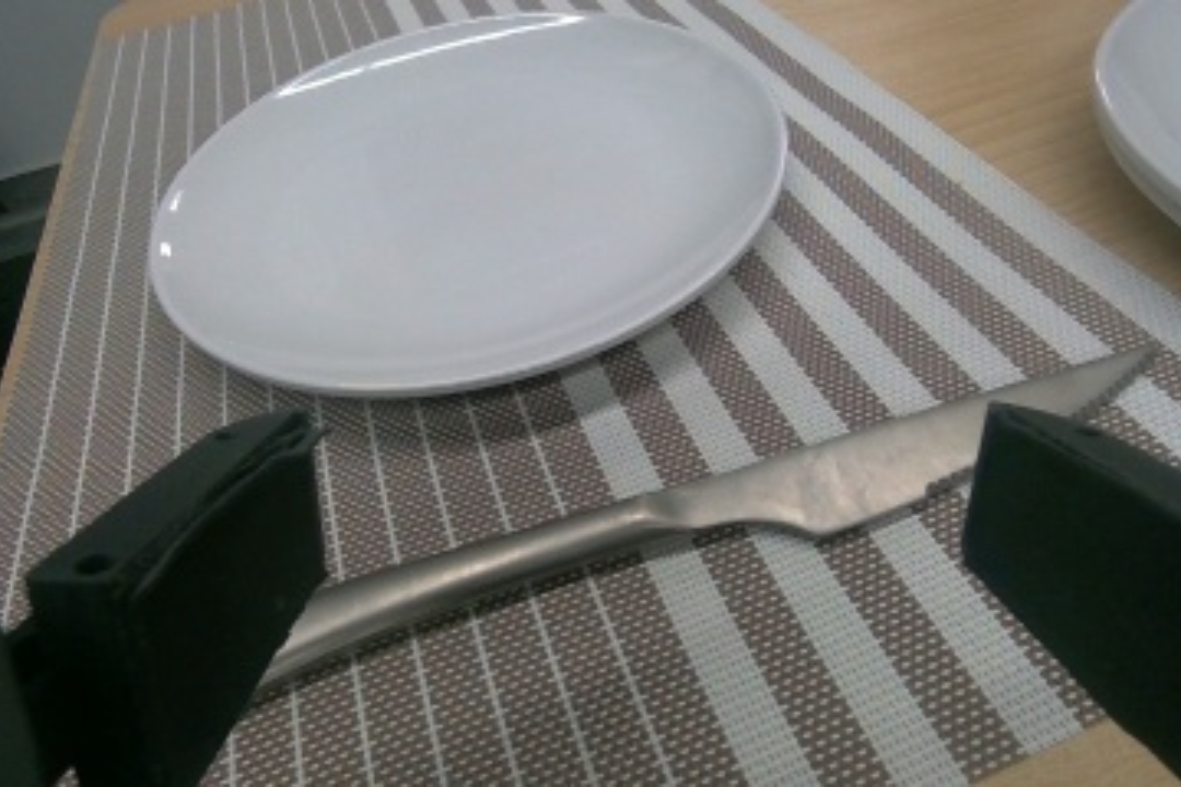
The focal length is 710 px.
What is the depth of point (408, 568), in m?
0.155
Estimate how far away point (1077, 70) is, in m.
0.247
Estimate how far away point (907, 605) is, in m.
0.137
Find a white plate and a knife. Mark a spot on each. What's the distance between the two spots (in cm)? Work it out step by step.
White plate: pixel (493, 188), depth ≈ 23.7 cm
Knife: pixel (834, 483), depth ≈ 15.4 cm
Difference in the image plane ≈ 12.1 cm
Depth difference = 23.7 - 15.4 = 8.3 cm
Straight-line distance = √(difference in the image plane² + depth difference²) = √(12.1² + 8.3²) = 14.7 cm
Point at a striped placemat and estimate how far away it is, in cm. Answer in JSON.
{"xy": [749, 657], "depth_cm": 13.5}
